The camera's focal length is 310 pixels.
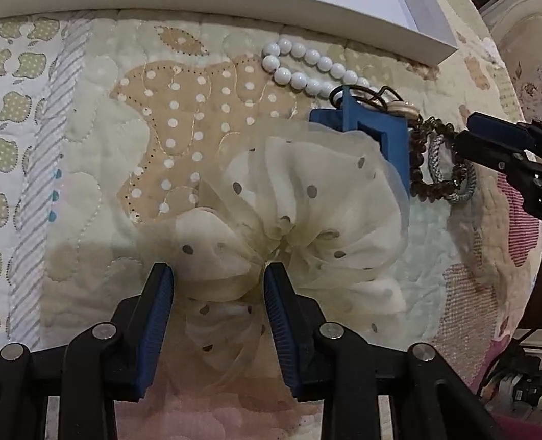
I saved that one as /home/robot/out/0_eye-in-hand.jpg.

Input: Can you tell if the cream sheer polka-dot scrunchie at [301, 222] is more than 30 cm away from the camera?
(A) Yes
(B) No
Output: B
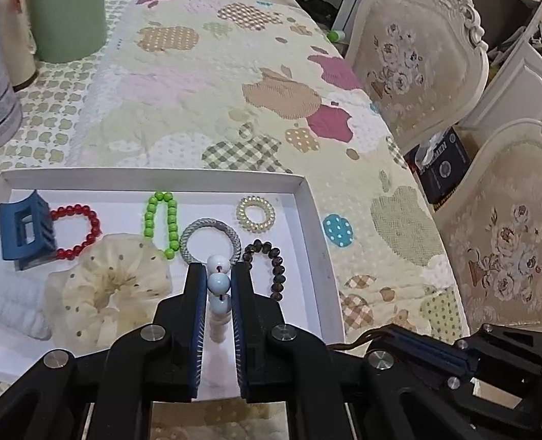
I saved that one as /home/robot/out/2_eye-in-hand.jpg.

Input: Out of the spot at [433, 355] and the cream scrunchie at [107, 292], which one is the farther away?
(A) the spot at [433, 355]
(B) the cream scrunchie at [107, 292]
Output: B
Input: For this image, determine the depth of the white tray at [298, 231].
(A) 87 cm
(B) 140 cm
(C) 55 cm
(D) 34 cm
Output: D
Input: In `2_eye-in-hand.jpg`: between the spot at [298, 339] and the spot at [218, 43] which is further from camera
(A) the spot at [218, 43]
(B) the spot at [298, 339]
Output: A
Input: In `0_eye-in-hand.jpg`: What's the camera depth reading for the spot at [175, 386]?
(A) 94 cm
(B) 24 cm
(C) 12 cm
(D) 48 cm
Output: C
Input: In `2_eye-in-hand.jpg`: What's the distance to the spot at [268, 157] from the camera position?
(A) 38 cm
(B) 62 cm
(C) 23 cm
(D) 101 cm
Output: A
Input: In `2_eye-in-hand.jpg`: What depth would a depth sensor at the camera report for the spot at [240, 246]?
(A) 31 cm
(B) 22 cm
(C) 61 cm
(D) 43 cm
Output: A
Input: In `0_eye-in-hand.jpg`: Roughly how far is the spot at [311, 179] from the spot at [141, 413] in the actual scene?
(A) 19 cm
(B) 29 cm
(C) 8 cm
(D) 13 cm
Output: D
